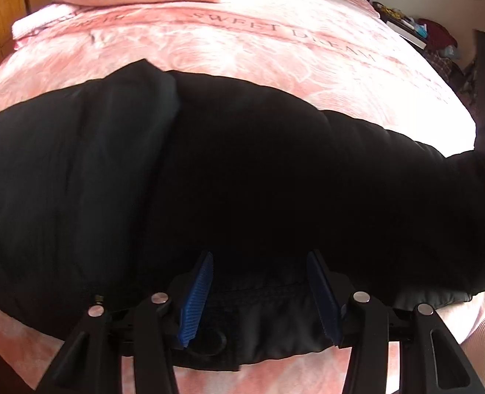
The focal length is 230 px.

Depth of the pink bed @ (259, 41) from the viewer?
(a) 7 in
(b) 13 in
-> (b) 13 in
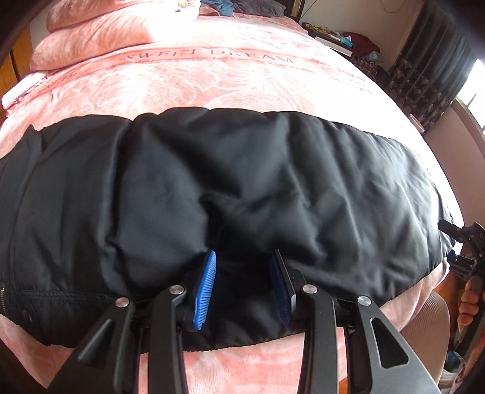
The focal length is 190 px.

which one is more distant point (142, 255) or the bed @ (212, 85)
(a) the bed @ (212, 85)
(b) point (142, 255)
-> (a) the bed @ (212, 85)
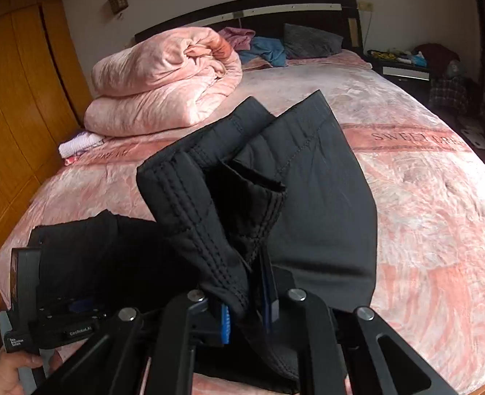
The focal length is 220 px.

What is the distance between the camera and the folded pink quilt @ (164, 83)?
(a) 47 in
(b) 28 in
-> (b) 28 in
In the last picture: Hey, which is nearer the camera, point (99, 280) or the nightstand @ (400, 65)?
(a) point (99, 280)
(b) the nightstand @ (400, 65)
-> (a) point (99, 280)
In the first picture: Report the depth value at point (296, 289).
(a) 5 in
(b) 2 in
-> (a) 5 in
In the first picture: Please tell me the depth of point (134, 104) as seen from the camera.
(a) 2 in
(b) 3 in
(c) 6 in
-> (c) 6 in
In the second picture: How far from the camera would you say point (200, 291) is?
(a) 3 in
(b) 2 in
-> (a) 3 in
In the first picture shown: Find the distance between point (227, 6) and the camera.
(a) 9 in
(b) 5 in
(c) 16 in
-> (c) 16 in
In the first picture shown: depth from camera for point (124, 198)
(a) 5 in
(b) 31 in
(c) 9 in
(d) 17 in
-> (a) 5 in
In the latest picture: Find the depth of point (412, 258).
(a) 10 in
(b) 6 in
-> (a) 10 in
